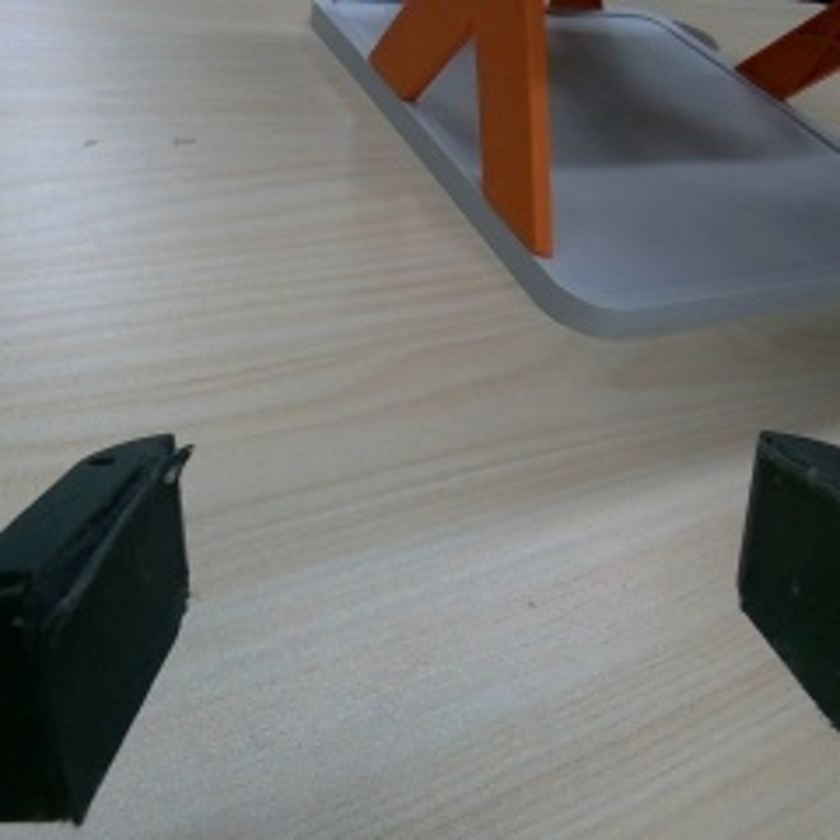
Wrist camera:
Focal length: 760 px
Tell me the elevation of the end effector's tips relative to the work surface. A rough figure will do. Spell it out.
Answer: six centimetres
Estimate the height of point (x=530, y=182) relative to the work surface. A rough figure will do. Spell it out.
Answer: three centimetres
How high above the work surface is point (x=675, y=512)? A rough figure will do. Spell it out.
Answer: zero centimetres
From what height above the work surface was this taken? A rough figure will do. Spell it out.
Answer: fifteen centimetres
